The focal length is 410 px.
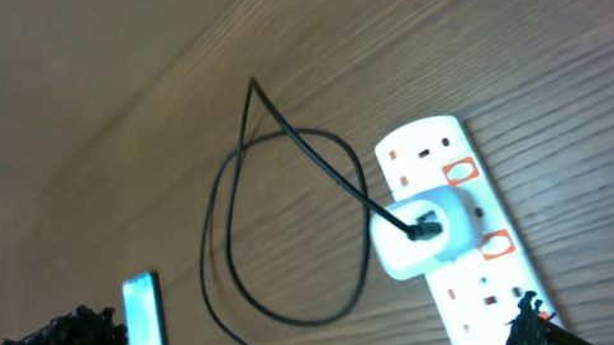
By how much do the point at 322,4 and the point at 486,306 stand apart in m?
0.31

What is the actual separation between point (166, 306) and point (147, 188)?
16.2cm

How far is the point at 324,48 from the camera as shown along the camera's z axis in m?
0.40

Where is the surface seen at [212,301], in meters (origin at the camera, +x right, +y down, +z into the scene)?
(-0.108, 0.147, 0.465)

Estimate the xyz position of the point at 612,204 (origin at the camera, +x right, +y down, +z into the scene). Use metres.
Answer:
(0.187, 0.019, 0.247)

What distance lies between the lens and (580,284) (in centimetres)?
25.2

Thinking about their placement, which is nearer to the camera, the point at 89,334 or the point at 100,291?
the point at 89,334

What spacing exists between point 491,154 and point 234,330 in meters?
0.31

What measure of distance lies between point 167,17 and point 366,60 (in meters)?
0.27

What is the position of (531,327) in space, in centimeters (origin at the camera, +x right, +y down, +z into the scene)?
(4.7, 3.3, 8.5)

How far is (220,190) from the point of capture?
0.47 meters

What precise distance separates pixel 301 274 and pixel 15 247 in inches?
31.13

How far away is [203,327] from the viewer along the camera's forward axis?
1.542ft

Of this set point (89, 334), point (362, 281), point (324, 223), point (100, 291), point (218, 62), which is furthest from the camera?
point (100, 291)

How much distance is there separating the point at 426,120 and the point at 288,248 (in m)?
0.18

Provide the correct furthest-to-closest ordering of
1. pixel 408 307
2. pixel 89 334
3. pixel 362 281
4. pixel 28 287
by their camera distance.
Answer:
pixel 28 287 → pixel 362 281 → pixel 408 307 → pixel 89 334

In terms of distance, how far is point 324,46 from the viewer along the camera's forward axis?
0.40 m

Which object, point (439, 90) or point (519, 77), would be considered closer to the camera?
point (519, 77)

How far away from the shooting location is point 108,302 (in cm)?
60.9

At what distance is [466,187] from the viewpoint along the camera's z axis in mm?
279

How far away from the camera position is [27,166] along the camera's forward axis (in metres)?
0.71

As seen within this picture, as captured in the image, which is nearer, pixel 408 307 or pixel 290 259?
pixel 408 307

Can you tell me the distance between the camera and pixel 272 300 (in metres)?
0.41
